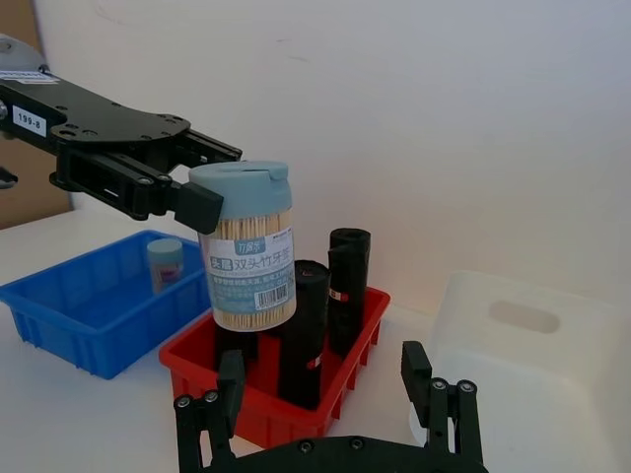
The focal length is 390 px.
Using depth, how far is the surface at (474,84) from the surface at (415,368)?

about 43.6 centimeters

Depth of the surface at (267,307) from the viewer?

about 19.4 centimeters

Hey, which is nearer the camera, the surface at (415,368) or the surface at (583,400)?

the surface at (415,368)

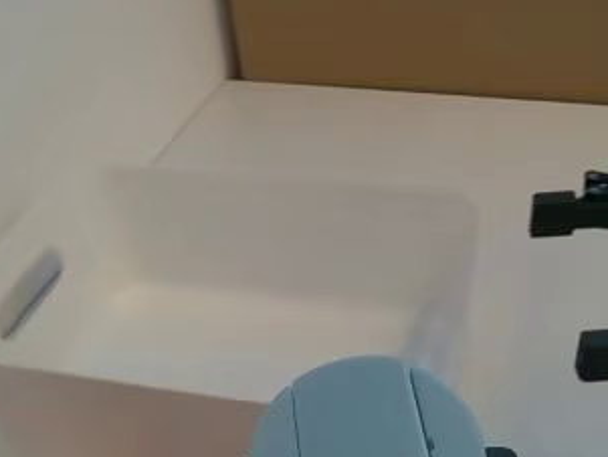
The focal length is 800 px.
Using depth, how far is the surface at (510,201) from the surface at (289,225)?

about 23.2 centimeters

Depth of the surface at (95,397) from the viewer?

about 42.6 centimeters

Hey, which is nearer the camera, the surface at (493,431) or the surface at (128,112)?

the surface at (493,431)

